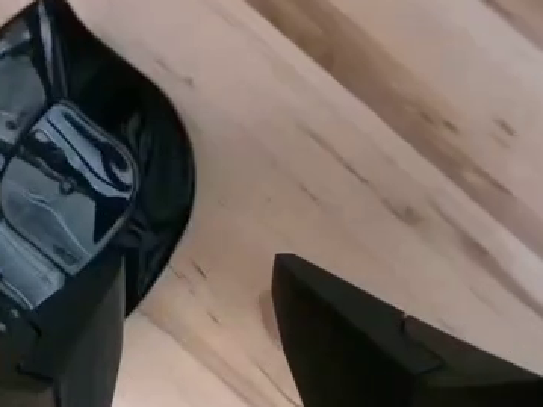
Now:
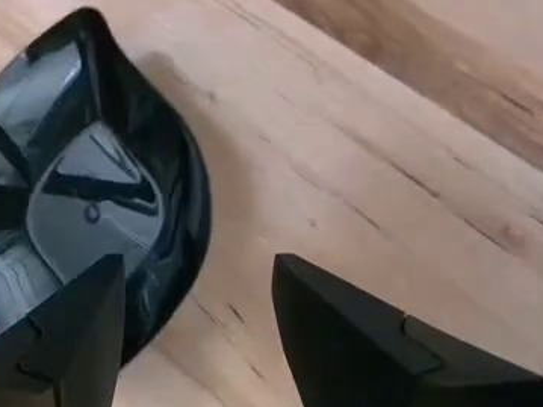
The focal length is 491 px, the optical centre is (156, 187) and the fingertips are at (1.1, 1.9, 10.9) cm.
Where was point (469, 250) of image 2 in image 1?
[383, 223]
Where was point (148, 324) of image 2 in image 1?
[137, 293]
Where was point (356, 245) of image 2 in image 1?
[300, 217]
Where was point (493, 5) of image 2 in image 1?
[417, 38]
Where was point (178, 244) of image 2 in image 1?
[157, 219]
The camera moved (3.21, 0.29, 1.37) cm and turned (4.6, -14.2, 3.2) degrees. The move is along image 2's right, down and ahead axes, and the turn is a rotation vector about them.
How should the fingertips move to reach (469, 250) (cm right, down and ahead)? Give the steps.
In image 1: (383, 223)
Lens distortion: small
Without the rotation = (383, 223) rotated by (-4.6, 14.2, -3.2) degrees = (560, 254)
Shift in x = 560 - 469 = 91 px
Pixels from centre = 560 - 156 = 404 px
Depth = (focal length * move right - pixels from centre * move ahead) / shift = (491 * 3.21 - 404 * 1.37) / 91 = (1576.11 - 553.48) / 91 = 1022.63 / 91 = 11.2 cm
Right of the camera = (x - centre x) * depth / focal length = (469 - 156) * 11.2 / 491 = 7.1 cm
Down from the camera = (y - centre y) * depth / focal length = (250 - 187) * 11.2 / 491 = 1.4 cm
Offset = (right, down, depth) - fingertips = (7.1, 1.4, 11.2) - (1.1, 1.9, 10.9) = (6.0, -0.5, 0.3) cm
Between the fingers? no
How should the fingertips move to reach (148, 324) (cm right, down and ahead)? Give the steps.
In image 1: (137, 293)
Lens distortion: small
Without the rotation = (137, 293) rotated by (-4.6, 14.2, -3.2) degrees = (269, 336)
Shift in x = 269 - 148 = 121 px
Pixels from centre = 269 - 156 = 113 px
Depth = (focal length * move right - pixels from centre * move ahead) / shift = (491 * 3.21 - 113 * 1.37) / 121 = (1576.11 - 154.81) / 121 = 1421.3 / 121 = 11.7 cm
Right of the camera = (x - centre x) * depth / focal length = (148 - 156) * 11.7 / 491 = -0.2 cm
Down from the camera = (y - centre y) * depth / focal length = (324 - 187) * 11.7 / 491 = 3.3 cm
Offset = (right, down, depth) - fingertips = (-0.2, 3.3, 11.7) - (1.1, 1.9, 10.9) = (-1.3, 1.4, 0.8) cm
Between the fingers? maybe
